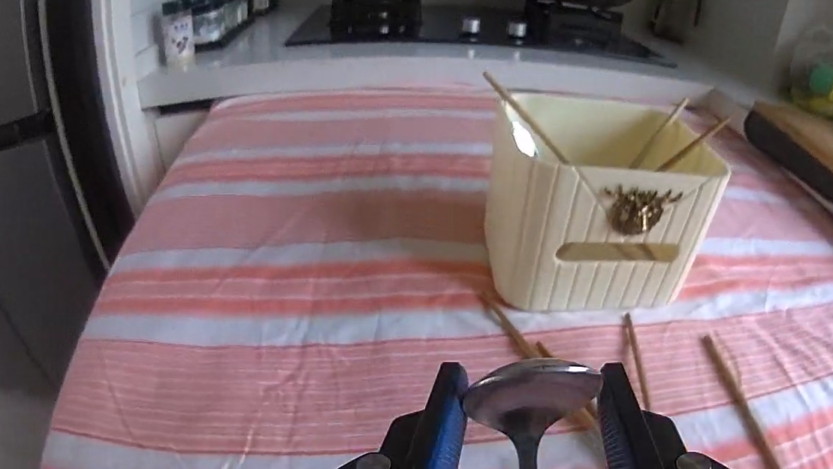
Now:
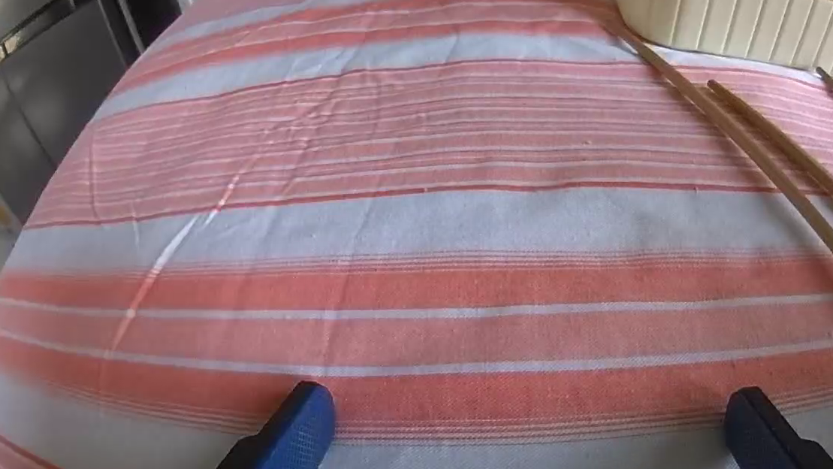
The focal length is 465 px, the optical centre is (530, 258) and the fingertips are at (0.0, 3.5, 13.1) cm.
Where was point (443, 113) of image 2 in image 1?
[380, 389]
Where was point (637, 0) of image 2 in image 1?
[503, 276]
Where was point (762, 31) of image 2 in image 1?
[594, 291]
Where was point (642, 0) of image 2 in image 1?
[507, 277]
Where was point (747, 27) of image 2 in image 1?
[583, 291]
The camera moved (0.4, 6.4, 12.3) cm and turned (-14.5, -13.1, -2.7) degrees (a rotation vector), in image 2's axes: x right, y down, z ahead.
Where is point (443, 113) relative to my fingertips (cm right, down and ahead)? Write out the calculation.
In image 1: (380, 389)
Lens distortion: too large to triangulate
Estimated depth ≈ 17.7 cm
Right of the camera ≈ -3.5 cm
Down from the camera ≈ -5.8 cm
From the fingertips = (right, down, depth) - fingertips = (-3.5, -5.8, 17.7) - (0.0, 3.5, 13.1) = (-3.5, -9.3, 4.6) cm
Would closing now pinch that exact spot? no
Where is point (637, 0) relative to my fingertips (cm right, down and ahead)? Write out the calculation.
In image 1: (503, 276)
Lens distortion: too large to triangulate
Estimated depth ≈ 21.4 cm
Right of the camera ≈ 5.7 cm
Down from the camera ≈ -13.7 cm
From the fingertips = (right, down, depth) - fingertips = (5.7, -13.7, 21.4) - (0.0, 3.5, 13.1) = (5.7, -17.2, 8.3) cm
Would closing now pinch that exact spot? no
